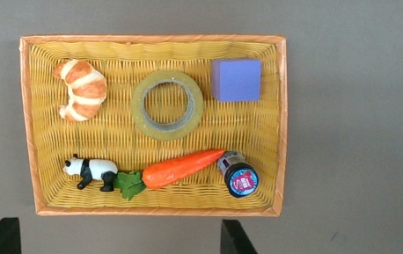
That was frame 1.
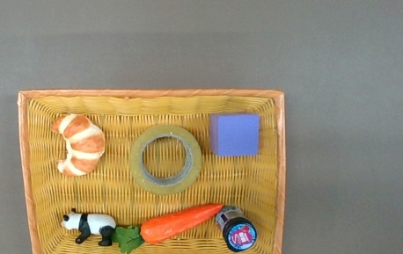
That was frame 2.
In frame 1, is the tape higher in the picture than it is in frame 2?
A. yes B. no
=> A
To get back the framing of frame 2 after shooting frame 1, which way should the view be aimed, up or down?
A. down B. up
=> B
